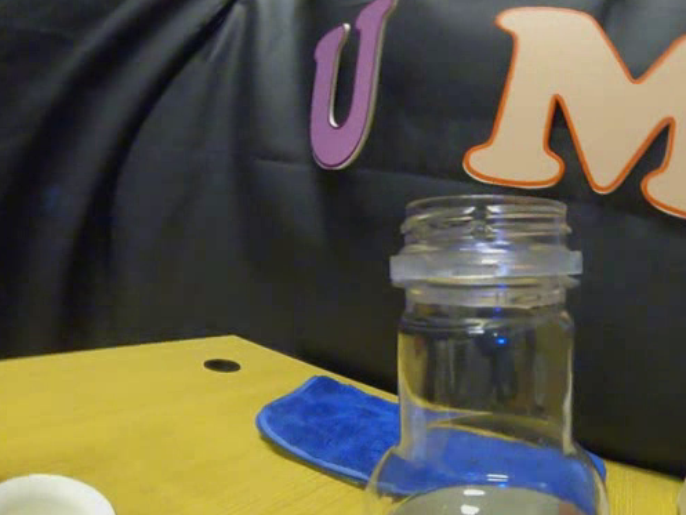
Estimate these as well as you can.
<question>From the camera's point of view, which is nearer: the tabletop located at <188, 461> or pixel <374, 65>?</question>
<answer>The tabletop located at <188, 461> is closest.</answer>
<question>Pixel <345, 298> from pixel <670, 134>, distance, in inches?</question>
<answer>The distance is about 21.5 in.</answer>
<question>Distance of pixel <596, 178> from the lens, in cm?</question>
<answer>Depth: 47.2 cm.</answer>
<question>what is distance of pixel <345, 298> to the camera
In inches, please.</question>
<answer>Close to 27.8 in.</answer>
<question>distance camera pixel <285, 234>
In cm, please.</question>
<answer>Maybe 81.1 cm.</answer>
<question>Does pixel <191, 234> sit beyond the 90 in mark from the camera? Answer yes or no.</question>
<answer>No.</answer>
